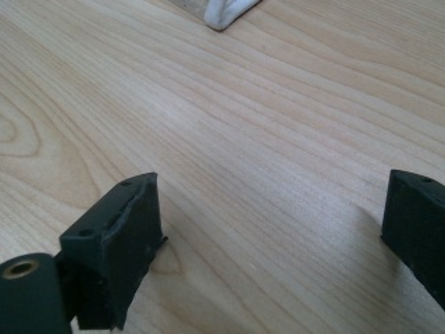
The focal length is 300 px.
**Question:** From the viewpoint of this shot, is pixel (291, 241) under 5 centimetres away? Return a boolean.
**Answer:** False

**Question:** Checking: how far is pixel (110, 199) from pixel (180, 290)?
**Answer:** About 4.1 centimetres

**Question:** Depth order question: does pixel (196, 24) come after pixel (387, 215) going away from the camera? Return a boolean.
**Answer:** True

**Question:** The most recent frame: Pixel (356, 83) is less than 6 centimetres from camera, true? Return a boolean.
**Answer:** False

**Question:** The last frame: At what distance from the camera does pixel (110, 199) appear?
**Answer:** About 7.5 centimetres

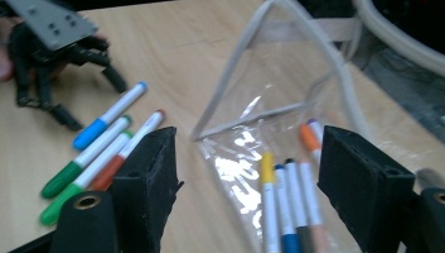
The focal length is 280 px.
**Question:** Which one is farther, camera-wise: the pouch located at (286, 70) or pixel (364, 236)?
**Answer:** The pouch located at (286, 70)

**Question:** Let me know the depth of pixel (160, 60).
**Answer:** About 46.2 centimetres

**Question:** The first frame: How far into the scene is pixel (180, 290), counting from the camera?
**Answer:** About 9.7 centimetres

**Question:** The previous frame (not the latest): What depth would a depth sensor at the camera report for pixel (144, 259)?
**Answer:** About 7.9 centimetres

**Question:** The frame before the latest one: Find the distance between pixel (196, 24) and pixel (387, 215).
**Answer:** About 13.2 centimetres

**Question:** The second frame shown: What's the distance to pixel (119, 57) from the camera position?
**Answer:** About 45.2 centimetres

